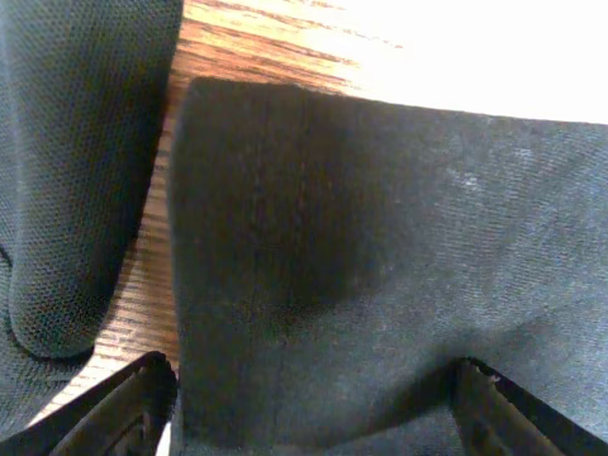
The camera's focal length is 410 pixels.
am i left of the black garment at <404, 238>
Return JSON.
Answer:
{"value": true}
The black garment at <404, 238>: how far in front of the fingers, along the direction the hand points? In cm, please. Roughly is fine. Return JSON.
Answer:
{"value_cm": 1}
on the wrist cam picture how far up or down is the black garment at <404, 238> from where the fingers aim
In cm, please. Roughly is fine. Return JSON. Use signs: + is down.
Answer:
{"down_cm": -3}
